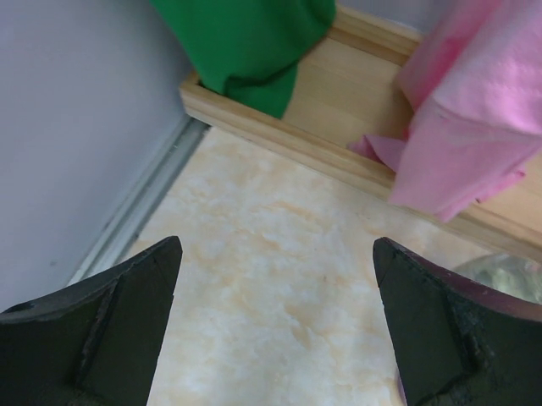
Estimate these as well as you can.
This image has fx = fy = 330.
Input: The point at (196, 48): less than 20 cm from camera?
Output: no
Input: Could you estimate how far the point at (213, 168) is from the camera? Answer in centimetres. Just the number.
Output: 41.4
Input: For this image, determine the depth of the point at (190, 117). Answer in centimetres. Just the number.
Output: 46.1
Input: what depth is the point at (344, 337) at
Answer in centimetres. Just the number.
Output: 34.5
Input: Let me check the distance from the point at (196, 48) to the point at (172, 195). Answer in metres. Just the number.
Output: 0.171
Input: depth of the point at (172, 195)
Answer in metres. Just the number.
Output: 0.397
